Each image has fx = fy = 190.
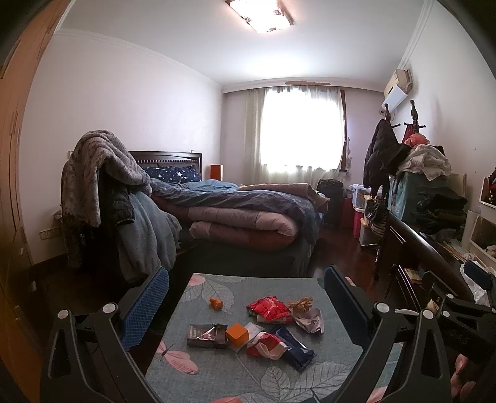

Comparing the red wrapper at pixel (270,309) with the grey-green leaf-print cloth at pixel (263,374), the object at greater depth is the red wrapper.
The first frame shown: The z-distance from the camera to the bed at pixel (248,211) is 0.884 m.
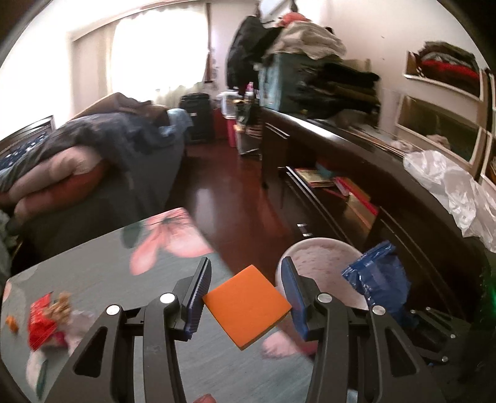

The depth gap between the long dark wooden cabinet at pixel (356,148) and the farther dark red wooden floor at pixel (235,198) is 1.028 m.
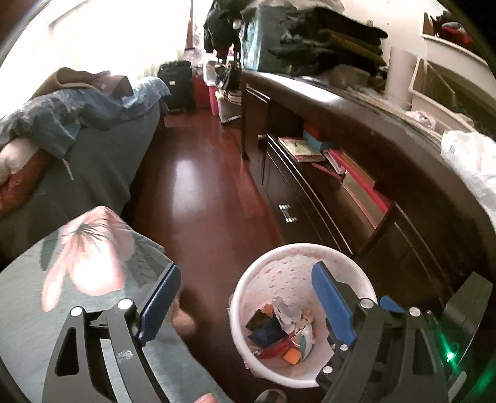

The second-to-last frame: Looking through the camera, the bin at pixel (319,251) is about 0.438 m away.
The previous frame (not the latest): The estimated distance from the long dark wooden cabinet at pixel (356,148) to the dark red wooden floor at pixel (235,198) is 1.091 m.
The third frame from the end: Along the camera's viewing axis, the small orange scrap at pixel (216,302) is 0.468 m out.
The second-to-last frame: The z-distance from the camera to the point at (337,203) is 0.669 m.
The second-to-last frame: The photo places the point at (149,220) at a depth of 0.353 m.
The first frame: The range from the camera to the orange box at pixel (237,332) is 0.340 m.
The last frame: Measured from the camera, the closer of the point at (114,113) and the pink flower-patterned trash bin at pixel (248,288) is the pink flower-patterned trash bin at pixel (248,288).
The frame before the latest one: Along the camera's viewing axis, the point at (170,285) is 0.236 m out.
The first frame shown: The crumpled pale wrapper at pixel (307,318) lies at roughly 0.403 m from the camera.
